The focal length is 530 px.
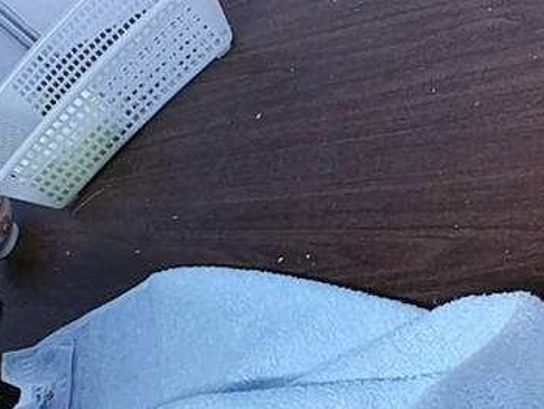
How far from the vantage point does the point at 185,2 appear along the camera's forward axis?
0.474 meters

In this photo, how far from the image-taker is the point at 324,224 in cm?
35.5

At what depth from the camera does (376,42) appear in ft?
1.388

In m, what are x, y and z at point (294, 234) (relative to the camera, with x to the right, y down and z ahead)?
(0.016, 0.021, 0.366)

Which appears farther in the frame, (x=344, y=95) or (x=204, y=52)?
(x=204, y=52)

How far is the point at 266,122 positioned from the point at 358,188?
128mm

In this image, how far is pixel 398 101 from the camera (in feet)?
1.228

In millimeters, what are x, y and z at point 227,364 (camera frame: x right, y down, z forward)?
(-30, 104, 335)

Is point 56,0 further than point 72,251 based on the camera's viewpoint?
Yes

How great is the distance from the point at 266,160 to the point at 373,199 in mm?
112

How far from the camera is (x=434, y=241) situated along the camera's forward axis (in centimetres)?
30.0

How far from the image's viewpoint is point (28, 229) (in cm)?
62.3

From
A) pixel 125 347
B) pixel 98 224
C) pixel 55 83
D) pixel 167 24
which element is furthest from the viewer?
pixel 55 83

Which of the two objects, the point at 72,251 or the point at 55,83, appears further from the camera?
the point at 55,83

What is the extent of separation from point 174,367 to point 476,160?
0.251 meters

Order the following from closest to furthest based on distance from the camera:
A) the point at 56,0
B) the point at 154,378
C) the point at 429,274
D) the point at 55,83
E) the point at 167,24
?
the point at 429,274
the point at 154,378
the point at 167,24
the point at 55,83
the point at 56,0

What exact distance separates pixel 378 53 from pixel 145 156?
0.257 metres

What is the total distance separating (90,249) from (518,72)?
416mm

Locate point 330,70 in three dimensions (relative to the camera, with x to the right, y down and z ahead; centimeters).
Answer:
(4.8, -11.3, 43.6)

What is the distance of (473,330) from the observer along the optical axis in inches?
9.21

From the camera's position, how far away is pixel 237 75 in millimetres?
515

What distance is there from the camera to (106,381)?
0.399 meters

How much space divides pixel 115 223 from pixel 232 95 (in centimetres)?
16.6
